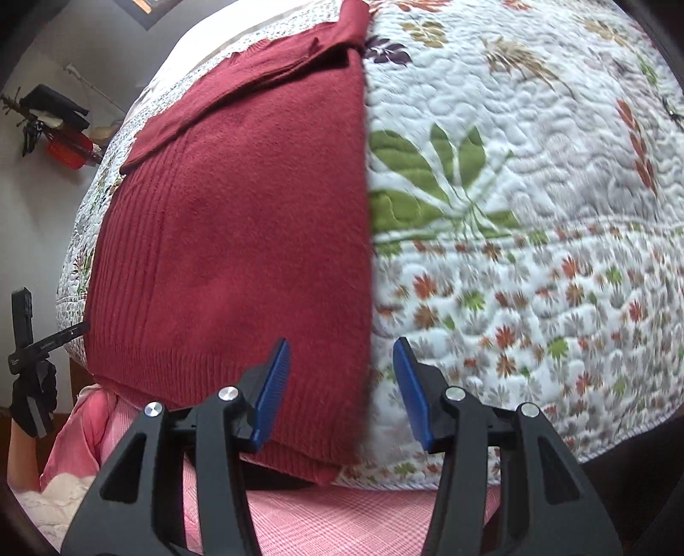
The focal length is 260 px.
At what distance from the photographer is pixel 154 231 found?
24.9 cm

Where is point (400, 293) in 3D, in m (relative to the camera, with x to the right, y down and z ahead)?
(0.031, 0.006, 0.139)

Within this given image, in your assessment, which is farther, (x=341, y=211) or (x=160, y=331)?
(x=160, y=331)

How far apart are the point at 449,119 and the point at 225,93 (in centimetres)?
28.6

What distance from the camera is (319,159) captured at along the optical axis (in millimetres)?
182

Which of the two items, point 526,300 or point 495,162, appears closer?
point 526,300

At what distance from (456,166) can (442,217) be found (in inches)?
1.74

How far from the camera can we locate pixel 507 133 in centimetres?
14.7

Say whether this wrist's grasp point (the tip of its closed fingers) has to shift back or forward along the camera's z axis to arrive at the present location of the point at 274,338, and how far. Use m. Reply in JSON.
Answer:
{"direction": "forward", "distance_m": 0.037}

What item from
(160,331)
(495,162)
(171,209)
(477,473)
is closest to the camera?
(477,473)

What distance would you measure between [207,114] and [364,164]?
0.915 ft

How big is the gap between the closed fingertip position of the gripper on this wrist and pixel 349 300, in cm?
3.1

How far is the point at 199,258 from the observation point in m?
0.216

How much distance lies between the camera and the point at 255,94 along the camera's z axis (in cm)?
25.2

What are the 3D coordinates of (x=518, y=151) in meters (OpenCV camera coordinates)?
(0.126, -0.094, 0.142)

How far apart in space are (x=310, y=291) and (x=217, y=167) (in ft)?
0.598

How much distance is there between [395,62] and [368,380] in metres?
0.258

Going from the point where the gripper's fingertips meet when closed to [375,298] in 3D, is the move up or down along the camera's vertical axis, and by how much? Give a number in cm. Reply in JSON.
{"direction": "up", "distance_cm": 2.7}

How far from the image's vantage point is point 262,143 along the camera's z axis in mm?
218

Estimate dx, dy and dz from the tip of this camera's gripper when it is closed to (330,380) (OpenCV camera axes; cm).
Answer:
(-0.9, 1.9, 1.2)

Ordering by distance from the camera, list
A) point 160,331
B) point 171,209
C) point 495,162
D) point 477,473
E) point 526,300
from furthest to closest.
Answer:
point 171,209 → point 160,331 → point 495,162 → point 526,300 → point 477,473

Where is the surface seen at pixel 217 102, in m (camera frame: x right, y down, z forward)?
(-0.169, -0.240, 0.262)

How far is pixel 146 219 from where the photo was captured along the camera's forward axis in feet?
0.872

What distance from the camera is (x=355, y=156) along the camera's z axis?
6.23 inches

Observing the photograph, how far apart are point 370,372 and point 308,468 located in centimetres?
8.2

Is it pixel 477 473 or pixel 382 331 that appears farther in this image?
pixel 382 331

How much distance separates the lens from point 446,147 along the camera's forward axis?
0.160 meters
